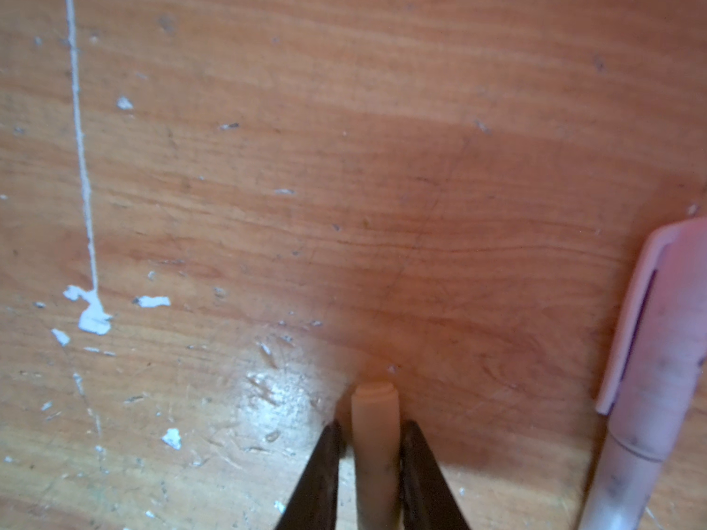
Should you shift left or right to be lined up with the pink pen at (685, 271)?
Right
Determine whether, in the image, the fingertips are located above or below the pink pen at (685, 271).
Below
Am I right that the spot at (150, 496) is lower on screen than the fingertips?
Yes
